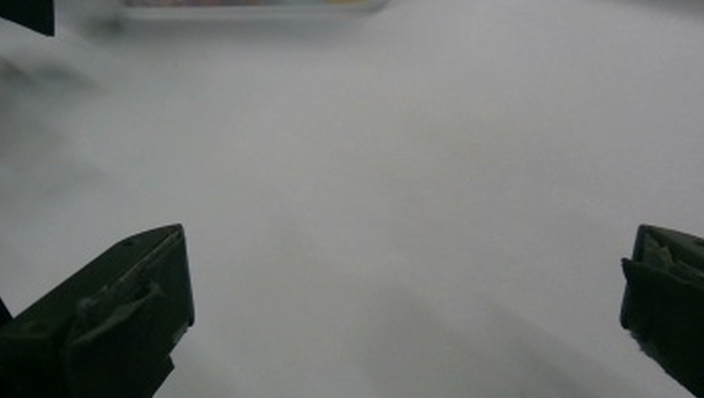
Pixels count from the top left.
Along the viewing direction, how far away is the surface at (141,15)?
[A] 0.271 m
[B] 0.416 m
A

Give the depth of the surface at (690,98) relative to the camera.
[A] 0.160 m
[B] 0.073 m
A

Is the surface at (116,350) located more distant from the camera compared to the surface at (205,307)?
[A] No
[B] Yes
A

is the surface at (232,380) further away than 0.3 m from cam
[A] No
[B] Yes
A

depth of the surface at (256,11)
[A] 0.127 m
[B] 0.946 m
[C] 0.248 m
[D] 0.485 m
C

